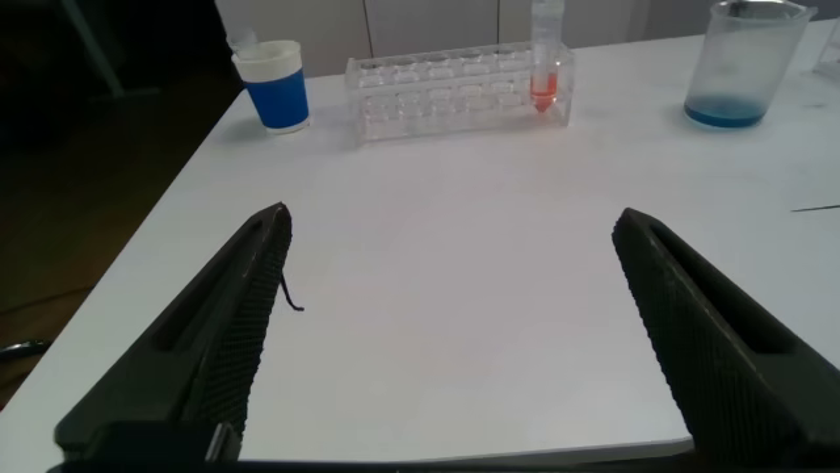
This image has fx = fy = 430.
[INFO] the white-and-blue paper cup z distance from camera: 46.5 cm
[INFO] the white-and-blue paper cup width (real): 6.2 cm
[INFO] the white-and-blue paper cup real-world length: 10.8 cm
